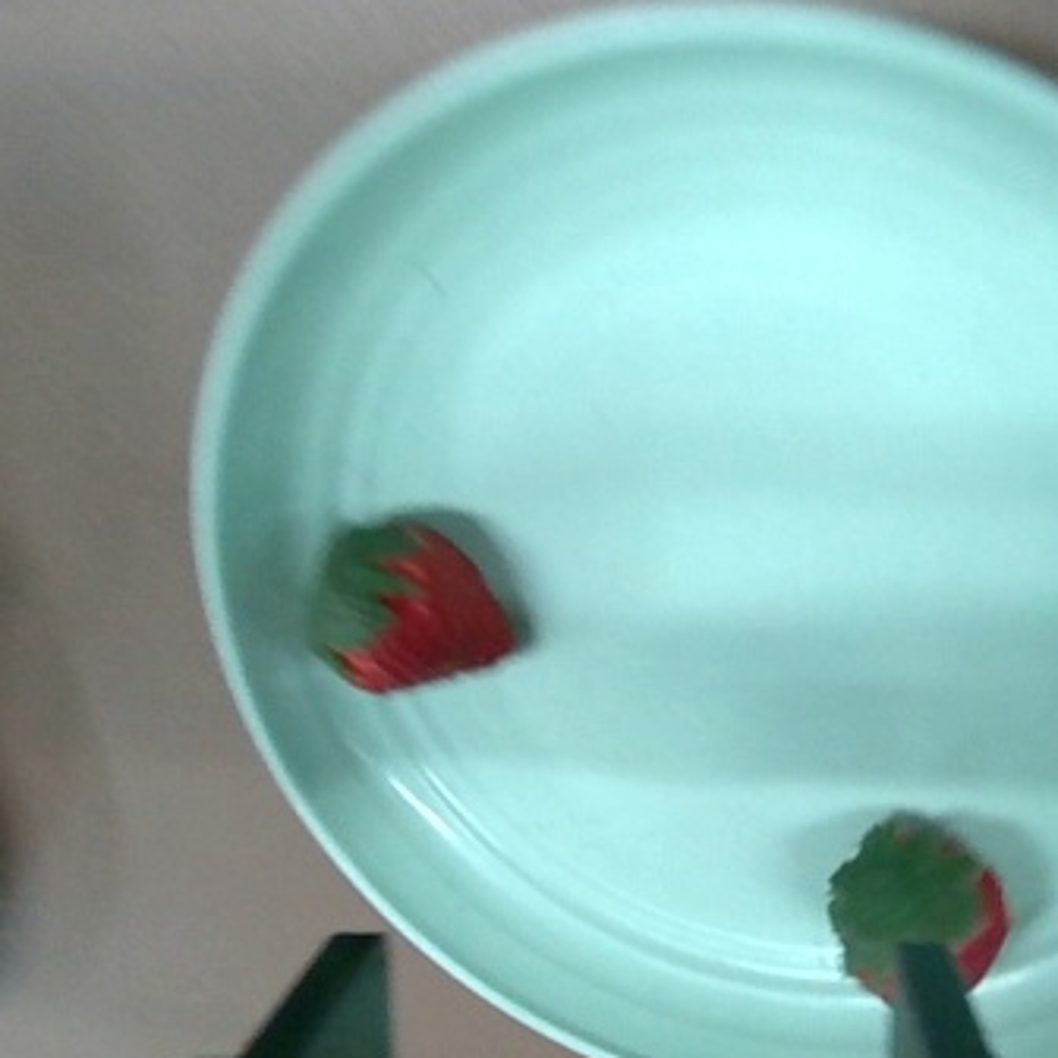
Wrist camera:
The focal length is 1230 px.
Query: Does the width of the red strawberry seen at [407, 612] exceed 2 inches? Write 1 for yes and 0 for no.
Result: 0
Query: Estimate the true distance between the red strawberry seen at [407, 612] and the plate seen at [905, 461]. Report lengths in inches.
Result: ~3.6 inches
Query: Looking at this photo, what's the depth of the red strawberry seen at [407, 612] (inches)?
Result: ~8.5 inches
